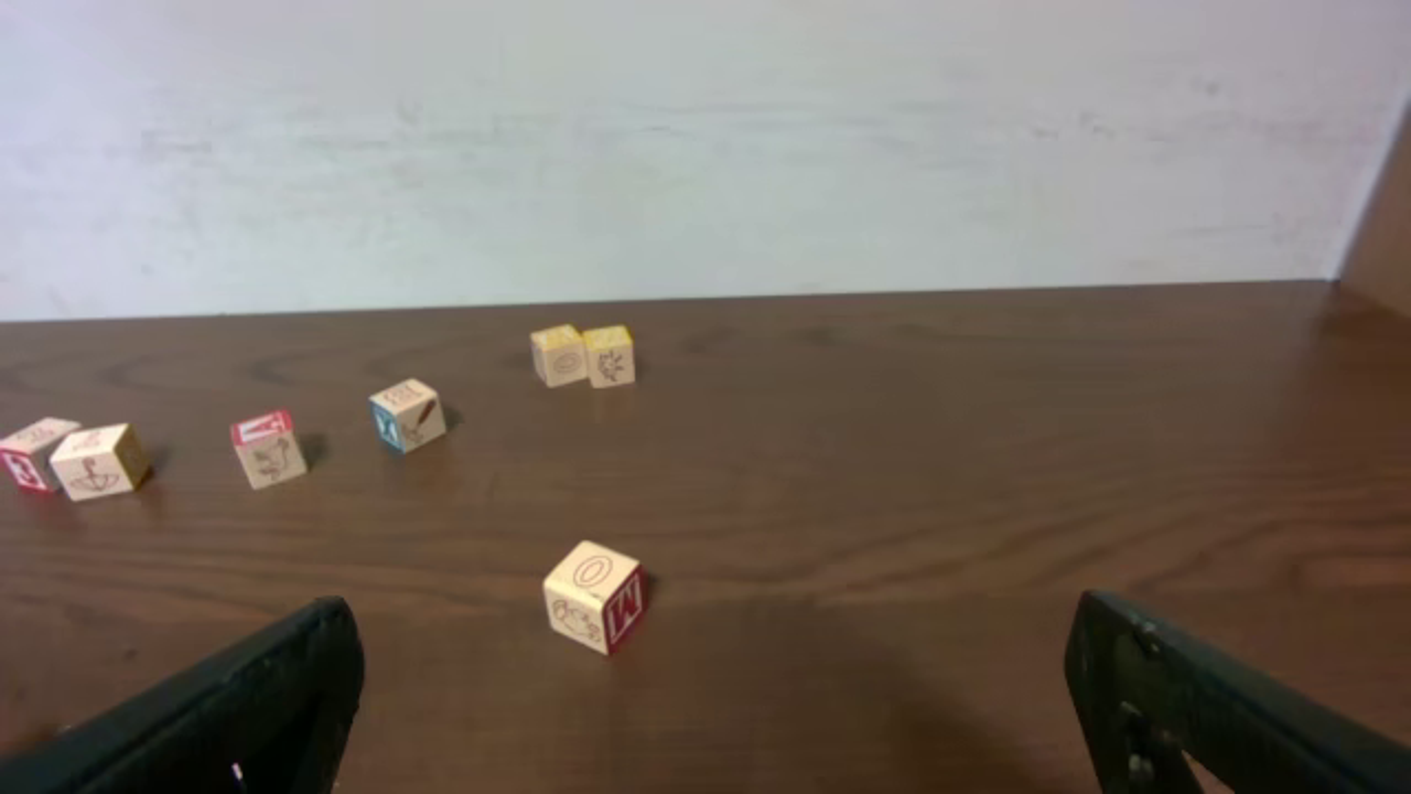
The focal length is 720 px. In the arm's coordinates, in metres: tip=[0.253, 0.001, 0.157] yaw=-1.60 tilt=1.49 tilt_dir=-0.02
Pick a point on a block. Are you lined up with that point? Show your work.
Block: pixel (596, 585)
Going straight down, the gripper lands: below the picture
Gap right in the picture ≈ -0.050 m
Gap up in the picture ≈ 0.150 m
Picture right, in the arm's axes = (cos(yaw), sin(yaw)) = (cos(-1.60), sin(-1.60)) = (-0.029, -1.000)
Picture up, in the arm's axes = (-sin(yaw), cos(yaw)) = (1.000, -0.029)
Move = gap right × picture right + gap up × picture up = -0.050 × (-0.029, -1.000) + 0.150 × (1.000, -0.029) = (0.151, 0.046) m
New position = tip + move = (0.253, 0.001) + (0.151, 0.046) = (0.404, 0.047) m
Length of the move = √(0.151² + 0.046²) = 0.158 m
Lined up (within 0.02 m)? 0.158 ≥ 0.02, so no
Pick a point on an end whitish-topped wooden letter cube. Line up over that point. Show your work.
End whitish-topped wooden letter cube: pixel (100, 464)
Going straight down, the gripper lands: below the picture
Gap right in the picture ≈ -0.335 m
Gap up in the picture ≈ 0.249 m
Picture right, in the arm's axes = (cos(yaw), sin(yaw)) = (cos(-1.60), sin(-1.60)) = (-0.029, -1.000)
Picture up, in the arm's axes = (-sin(yaw), cos(yaw)) = (1.000, -0.029)
Move = gap right × picture right + gap up × picture up = -0.335 × (-0.029, -1.000) + 0.249 × (1.000, -0.029) = (0.259, 0.328) m
New position = tip + move = (0.253, 0.001) + (0.259, 0.328) = (0.512, 0.329) m
Length of the move = √(0.259² + 0.328²) = 0.418 m
Lined up already (within 0.02 m)? 0.418 ≥ 0.02, so no
